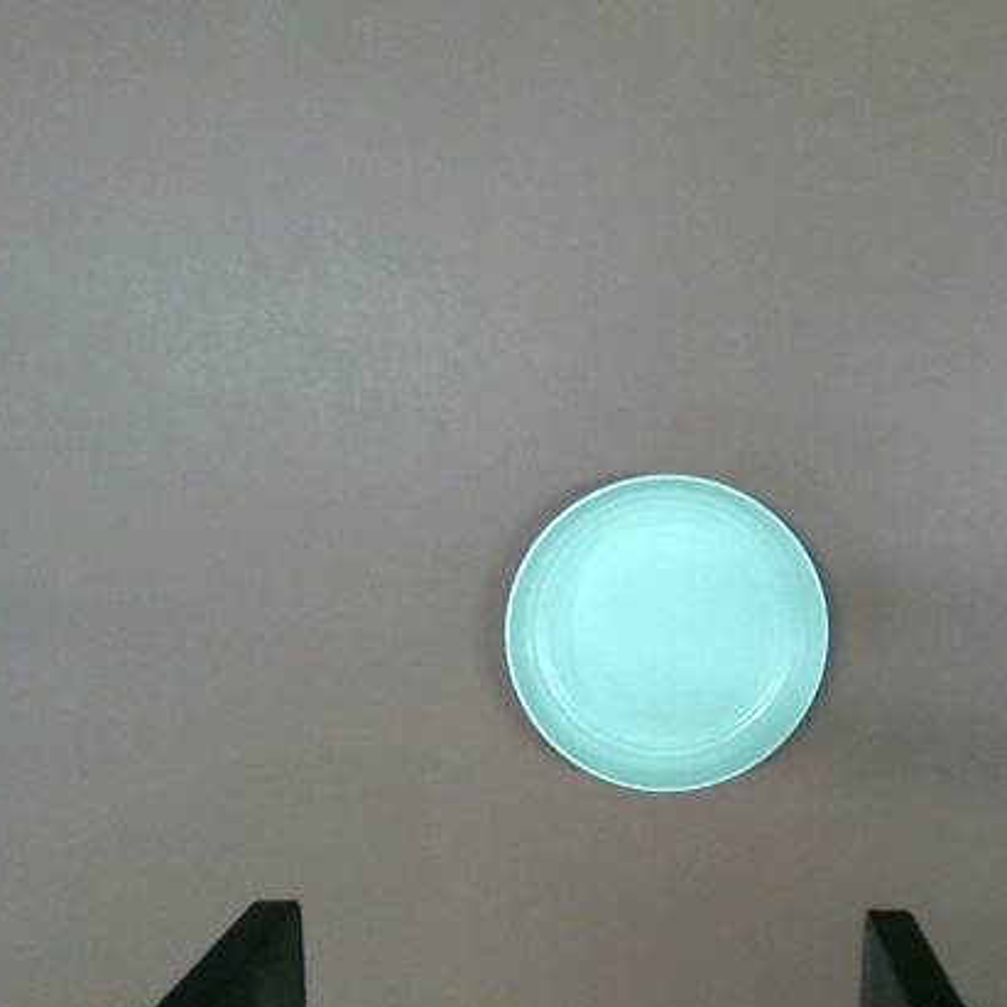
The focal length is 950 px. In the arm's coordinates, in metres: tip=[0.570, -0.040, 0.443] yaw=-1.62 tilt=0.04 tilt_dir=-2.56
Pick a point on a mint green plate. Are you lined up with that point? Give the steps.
Mint green plate: at (667, 633)
Where the gripper would land: (613, 612)
Offset right in the picture ≈ 0.035 m
Offset up in the picture ≈ -0.014 m
Picture right, in the arm's axes = (cos(yaw), sin(yaw)) = (cos(-1.62), sin(-1.62)) = (-0.049, -0.999)
Picture up, in the arm's axes = (-sin(yaw), cos(yaw)) = (0.999, -0.049)
Move = offset right × picture right + offset up × picture up = 0.035 × (-0.049, -0.999) + (-0.014) × (0.999, -0.049) = (-0.016, -0.034) m
New position = tip + move = (0.570, -0.040) + (-0.016, -0.034) = (0.554, -0.074) m
Distance to move = √((-0.016)² + (-0.034)²) = 0.038 m
Lined up (within 0.02 m)? 0.038 ≥ 0.02, so no
